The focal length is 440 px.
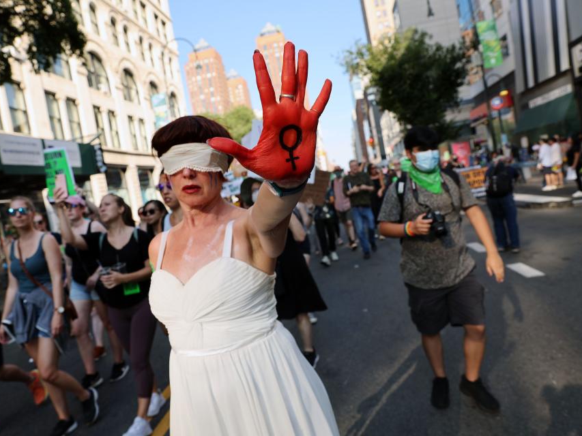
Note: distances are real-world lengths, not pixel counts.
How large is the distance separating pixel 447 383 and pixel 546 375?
2.38 ft

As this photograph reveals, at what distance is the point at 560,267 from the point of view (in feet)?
18.8

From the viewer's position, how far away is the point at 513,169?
26.4ft

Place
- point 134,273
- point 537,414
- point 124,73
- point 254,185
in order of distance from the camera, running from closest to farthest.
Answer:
point 537,414 < point 134,273 < point 254,185 < point 124,73

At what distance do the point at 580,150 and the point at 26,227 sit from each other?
14243 mm

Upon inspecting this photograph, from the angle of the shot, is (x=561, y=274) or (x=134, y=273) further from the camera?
(x=561, y=274)

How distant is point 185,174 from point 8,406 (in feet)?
14.0

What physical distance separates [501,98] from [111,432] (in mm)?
29714

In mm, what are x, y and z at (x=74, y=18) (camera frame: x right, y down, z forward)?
(-5092, -4684, 10364)

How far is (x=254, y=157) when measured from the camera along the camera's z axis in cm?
120

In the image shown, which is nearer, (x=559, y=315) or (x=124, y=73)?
(x=559, y=315)

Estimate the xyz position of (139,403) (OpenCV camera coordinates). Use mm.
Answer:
(-1138, 1397, 3313)

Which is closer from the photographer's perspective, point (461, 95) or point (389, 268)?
point (389, 268)

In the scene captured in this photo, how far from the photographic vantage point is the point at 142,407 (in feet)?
10.9

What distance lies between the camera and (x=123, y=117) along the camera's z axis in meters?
27.3

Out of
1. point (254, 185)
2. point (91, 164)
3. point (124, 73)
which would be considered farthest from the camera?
point (124, 73)

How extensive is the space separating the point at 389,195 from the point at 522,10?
26.5 meters

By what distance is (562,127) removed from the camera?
21475 millimetres

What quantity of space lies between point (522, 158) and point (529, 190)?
35.7 ft

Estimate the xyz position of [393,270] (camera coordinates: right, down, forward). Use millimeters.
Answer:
(1726, 880, 7393)

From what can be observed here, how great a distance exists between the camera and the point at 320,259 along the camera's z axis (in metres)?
9.79

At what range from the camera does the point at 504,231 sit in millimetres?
7285

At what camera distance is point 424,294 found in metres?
3.02
